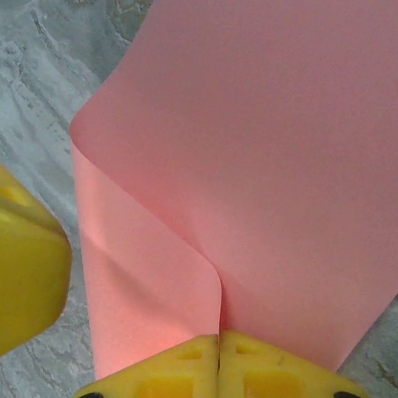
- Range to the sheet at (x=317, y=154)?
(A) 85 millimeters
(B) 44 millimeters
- (A) 85 millimeters
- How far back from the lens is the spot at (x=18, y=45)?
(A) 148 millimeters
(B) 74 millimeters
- (A) 148 millimeters
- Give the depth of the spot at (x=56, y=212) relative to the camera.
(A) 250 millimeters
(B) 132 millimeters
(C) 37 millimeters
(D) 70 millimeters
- (B) 132 millimeters
